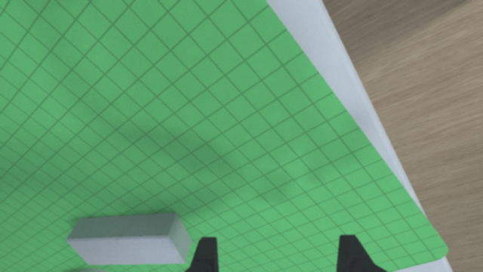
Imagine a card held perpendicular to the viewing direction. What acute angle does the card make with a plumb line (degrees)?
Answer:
52
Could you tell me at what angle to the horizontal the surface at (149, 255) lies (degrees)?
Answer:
0
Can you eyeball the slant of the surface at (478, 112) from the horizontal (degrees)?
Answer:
0
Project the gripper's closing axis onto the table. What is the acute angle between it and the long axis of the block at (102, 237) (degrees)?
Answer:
13
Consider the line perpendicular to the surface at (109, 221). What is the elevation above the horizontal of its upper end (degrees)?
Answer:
0
